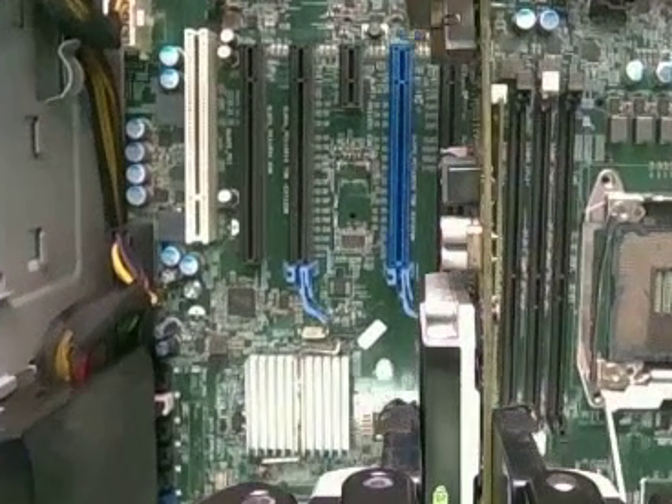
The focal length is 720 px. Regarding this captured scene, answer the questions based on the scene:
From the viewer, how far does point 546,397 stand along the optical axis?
30.6cm

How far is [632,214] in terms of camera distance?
11.42 inches

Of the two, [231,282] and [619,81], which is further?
[231,282]

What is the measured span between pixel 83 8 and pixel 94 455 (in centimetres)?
14.7

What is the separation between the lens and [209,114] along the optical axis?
0.293 meters

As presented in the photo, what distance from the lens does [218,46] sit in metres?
0.298

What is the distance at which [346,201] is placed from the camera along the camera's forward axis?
30.5cm

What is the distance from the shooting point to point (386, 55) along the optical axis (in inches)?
11.59

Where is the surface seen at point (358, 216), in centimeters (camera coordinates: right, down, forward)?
(1.0, -1.5, 30.5)

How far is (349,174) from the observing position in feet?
0.993

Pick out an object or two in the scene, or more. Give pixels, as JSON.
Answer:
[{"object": "gpu", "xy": [453, 313]}]

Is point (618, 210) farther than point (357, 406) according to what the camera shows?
No

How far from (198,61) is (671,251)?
0.692 ft

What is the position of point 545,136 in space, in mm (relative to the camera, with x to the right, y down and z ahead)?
(87, -48, 290)

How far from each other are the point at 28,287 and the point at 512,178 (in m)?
0.185

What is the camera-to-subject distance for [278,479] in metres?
0.326

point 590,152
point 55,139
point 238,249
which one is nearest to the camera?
point 55,139

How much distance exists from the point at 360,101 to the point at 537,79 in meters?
0.073
